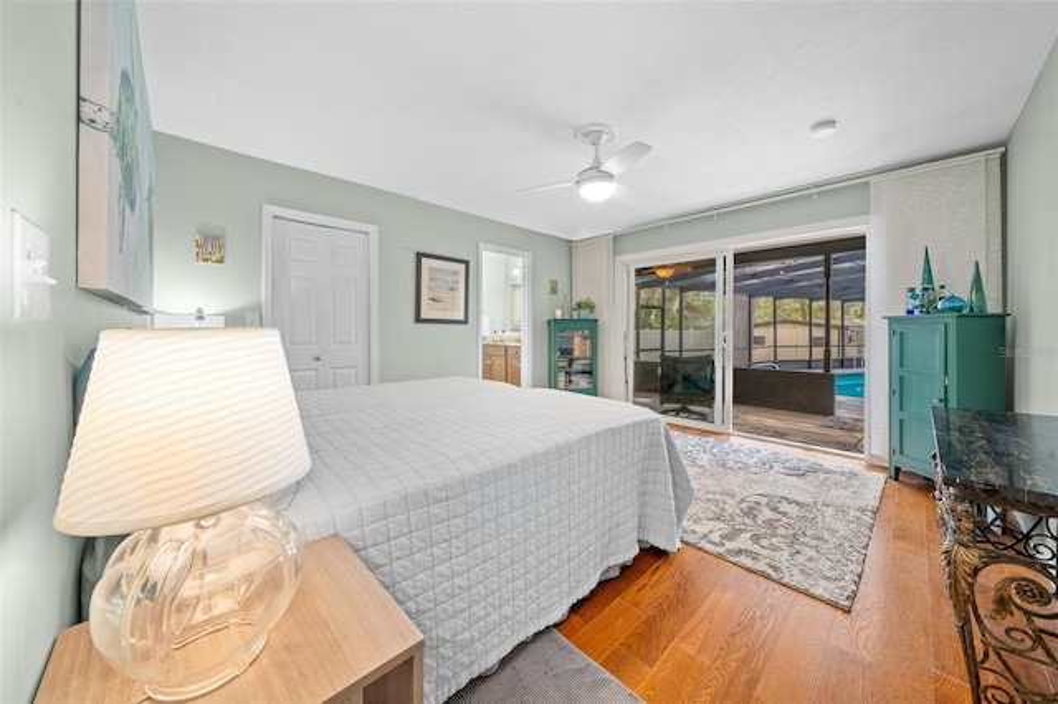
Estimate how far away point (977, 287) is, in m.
2.631
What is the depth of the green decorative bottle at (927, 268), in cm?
285.1
